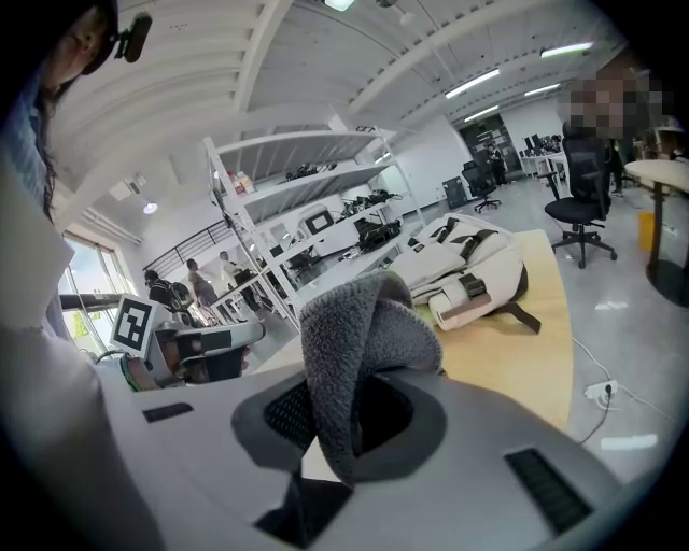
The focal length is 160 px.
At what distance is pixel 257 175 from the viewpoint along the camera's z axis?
4.450ft

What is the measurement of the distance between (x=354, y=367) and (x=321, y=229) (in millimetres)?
1381

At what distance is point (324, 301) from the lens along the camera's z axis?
7.0 centimetres

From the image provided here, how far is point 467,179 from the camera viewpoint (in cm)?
287.6

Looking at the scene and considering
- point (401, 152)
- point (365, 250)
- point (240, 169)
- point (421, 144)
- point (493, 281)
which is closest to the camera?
point (493, 281)

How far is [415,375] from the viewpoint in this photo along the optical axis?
0.072 meters

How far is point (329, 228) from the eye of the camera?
1193 millimetres

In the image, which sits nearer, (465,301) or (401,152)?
(465,301)

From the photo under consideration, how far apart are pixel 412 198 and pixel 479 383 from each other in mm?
2281

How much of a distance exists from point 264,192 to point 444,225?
1.026 m

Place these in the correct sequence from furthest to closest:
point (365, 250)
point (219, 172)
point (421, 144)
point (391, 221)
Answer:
point (421, 144) > point (391, 221) > point (365, 250) > point (219, 172)

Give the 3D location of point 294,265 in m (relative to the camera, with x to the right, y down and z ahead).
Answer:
(-1.603, -0.468, 5.245)

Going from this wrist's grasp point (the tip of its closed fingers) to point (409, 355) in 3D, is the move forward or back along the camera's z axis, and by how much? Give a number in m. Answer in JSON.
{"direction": "back", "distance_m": 0.023}

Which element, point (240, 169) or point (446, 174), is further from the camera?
point (446, 174)

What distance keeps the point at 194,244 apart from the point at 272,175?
5.907m

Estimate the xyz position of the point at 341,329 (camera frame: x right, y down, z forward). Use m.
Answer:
(0.000, 0.021, 0.066)

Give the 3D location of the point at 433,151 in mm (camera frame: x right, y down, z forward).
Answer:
(2745, -3904, 3812)

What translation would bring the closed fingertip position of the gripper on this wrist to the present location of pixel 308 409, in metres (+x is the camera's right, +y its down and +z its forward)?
(-0.011, 0.016, -0.034)

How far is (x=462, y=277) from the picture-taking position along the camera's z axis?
0.247m

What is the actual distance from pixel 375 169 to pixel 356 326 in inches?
81.84

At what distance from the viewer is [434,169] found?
4.118 meters

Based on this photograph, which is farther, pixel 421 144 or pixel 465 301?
pixel 421 144

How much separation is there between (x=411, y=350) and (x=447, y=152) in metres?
5.994

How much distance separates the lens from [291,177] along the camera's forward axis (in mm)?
1096

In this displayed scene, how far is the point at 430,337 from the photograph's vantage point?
0.281ft

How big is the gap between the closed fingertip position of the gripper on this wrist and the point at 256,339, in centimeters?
13.0

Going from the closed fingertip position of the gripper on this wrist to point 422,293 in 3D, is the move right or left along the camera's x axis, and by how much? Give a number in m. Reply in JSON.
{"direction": "right", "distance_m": 0.153}
